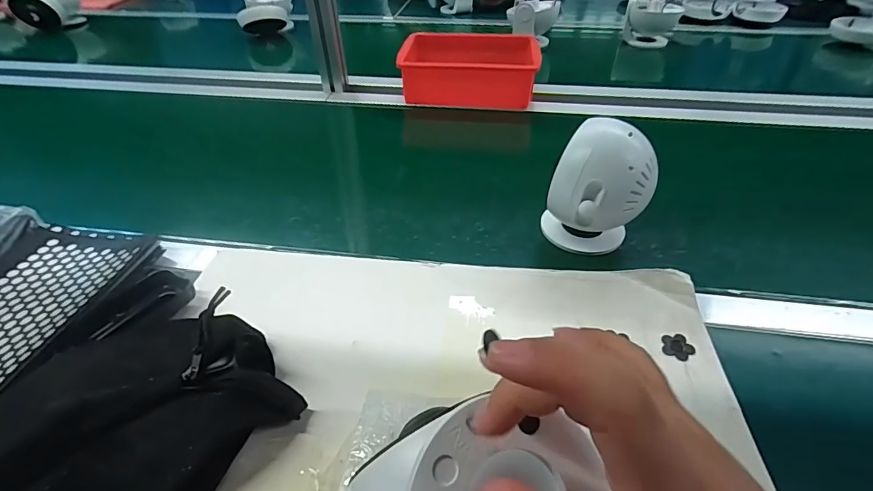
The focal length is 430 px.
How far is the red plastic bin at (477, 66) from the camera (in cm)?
80.5
